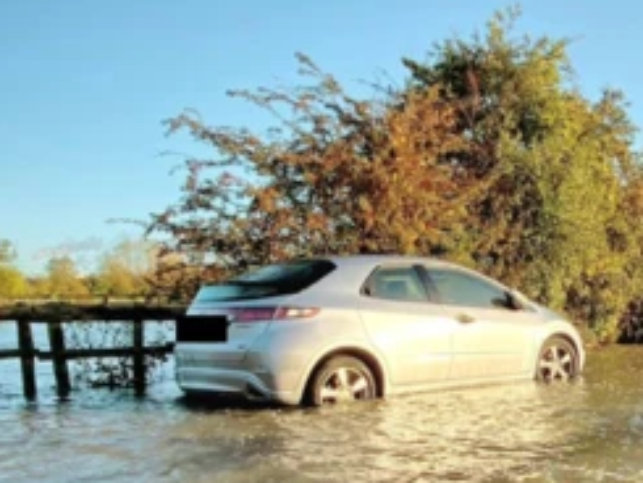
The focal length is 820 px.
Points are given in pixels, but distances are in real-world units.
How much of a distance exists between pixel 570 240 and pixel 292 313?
7.60 metres

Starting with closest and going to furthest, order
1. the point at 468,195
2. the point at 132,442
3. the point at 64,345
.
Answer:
the point at 132,442
the point at 64,345
the point at 468,195

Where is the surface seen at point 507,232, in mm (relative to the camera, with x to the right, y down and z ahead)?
(3189, -154, 13588)

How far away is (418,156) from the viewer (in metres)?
12.1

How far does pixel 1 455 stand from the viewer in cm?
652

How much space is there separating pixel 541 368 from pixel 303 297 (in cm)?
377

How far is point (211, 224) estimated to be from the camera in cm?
1147

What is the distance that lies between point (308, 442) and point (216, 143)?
5.98 m

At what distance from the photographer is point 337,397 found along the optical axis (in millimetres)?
7975

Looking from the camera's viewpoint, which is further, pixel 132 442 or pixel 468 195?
pixel 468 195

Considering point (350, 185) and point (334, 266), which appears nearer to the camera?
point (334, 266)

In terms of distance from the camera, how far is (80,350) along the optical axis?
10657 mm

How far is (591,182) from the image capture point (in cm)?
1423

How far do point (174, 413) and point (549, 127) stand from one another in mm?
8972

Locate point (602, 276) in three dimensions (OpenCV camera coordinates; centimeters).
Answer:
(543, 68, 1510)

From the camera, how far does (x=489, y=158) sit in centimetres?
1398

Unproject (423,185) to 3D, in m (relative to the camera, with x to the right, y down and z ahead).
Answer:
(1.57, -0.83, 12.19)

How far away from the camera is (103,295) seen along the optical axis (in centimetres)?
1165

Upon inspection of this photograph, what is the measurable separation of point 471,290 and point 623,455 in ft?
13.0

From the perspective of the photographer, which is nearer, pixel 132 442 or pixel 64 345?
pixel 132 442

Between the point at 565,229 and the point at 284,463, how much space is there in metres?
9.30

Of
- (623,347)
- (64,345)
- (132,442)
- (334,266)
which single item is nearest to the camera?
(132,442)

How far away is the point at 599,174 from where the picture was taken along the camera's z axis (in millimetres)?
14886
